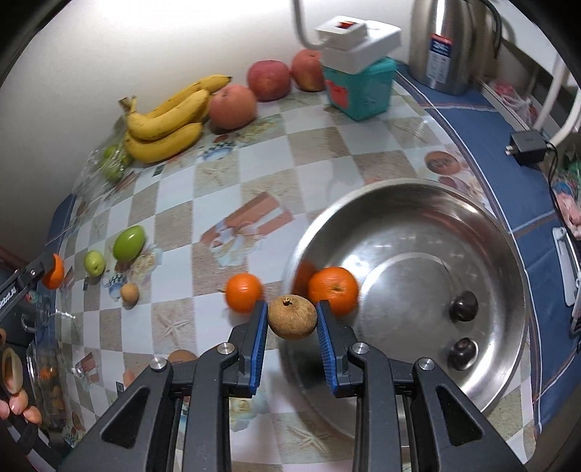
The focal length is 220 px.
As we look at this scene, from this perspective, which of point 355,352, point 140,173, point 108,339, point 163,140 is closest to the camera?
point 355,352

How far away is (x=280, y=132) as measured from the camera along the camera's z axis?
0.267 m

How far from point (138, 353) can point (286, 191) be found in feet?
0.865

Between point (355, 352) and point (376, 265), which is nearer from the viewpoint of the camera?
point (355, 352)

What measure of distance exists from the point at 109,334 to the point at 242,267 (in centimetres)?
23.5

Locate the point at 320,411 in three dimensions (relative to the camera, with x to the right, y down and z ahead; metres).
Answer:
(0.022, 0.117, 0.128)

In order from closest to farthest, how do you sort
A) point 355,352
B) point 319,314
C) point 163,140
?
point 355,352 → point 319,314 → point 163,140

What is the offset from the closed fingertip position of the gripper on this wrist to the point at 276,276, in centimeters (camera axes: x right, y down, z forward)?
(-1.3, -1.2, 7.5)

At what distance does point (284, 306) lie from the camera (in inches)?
4.39

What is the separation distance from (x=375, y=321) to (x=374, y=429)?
5.52 inches

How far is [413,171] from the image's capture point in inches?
8.27

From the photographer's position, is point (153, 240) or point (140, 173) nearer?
point (153, 240)

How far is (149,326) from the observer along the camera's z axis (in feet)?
0.698

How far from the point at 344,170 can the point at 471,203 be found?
139 mm

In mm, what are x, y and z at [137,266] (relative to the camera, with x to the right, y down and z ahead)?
(-203, 23, 246)

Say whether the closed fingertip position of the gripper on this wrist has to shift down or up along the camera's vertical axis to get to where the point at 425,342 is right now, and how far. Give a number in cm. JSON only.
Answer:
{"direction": "down", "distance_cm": 4.4}

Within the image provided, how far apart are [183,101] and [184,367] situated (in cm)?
37.7

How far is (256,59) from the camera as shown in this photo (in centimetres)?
29.1

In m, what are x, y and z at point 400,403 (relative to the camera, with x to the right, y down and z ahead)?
(0.070, 0.097, 0.102)

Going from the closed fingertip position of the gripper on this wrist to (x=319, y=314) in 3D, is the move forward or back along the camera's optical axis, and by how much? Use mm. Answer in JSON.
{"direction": "back", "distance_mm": 21}

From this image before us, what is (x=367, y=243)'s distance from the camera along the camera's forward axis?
0.194 m

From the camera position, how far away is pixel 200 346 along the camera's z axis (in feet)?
0.637

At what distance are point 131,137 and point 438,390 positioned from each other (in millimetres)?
475

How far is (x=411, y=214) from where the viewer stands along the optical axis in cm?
18.7

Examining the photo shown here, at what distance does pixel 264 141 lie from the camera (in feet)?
0.874

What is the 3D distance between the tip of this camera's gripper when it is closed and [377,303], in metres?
0.089
